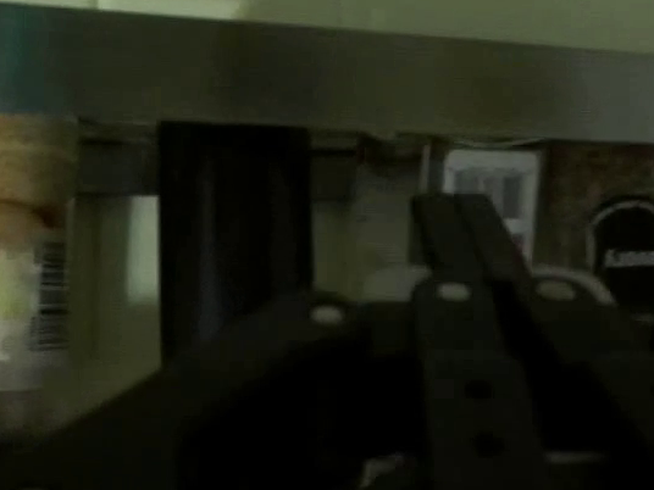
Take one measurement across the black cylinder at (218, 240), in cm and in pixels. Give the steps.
True span ≈ 3.4 cm
Opposite edges: (160, 242), (311, 239)
Span in pixels = √((311 − 160)² + (242 − 239)²) = 151 px
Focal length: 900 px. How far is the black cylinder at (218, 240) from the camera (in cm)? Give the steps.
Depth = focal length × true span ÷ span in pixels = 900 × 3.4 ÷ 151 = 20.3 cm
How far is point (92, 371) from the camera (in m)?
0.260
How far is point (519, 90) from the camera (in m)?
0.222
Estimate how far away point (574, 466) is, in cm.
9.5
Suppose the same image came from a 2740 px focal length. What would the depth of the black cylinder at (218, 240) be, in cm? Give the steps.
Depth = focal length × true span ÷ span in pixels = 2740 × 3.4 ÷ 151 = 61.7 cm
